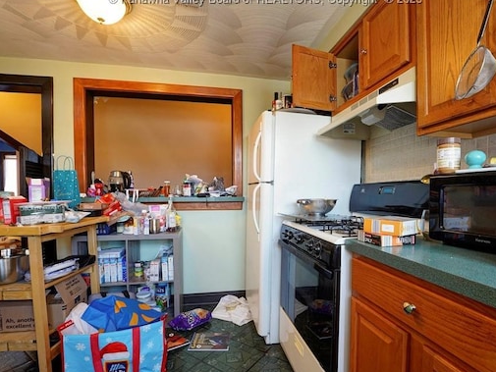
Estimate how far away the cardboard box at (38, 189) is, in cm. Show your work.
Opposite edges: (27, 189), (50, 189)
Physical size ≈ 14.6 cm
Size in the image = 50 − 27 = 23 px
Focal length ≈ 260 px
Depth = focal length × physical size / size in the image = 260 × 14.6 / 23 = 165.0 cm
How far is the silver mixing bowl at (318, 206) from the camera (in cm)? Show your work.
Opposite edges: (296, 202), (335, 204)
Physical size ≈ 24.4 cm
Size in the image = √((335 − 296)² + (204 − 202)²) = 39 px
Depth = focal length × physical size / size in the image = 260 × 24.4 / 39 = 162.7 cm
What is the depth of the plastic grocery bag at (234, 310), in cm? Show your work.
Opposite edges: (211, 314), (251, 314)
Physical size ≈ 35.4 cm
Size in the image = 251 − 211 = 40 px
Depth = focal length × physical size / size in the image = 260 × 35.4 / 40 = 230.1 cm
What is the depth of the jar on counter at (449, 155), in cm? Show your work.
Opposite edges: (448, 137), (448, 172)
Physical size ≈ 13.2 cm
Size in the image = 172 − 137 = 35 px
Depth = focal length × physical size / size in the image = 260 × 13.2 / 35 = 98.1 cm
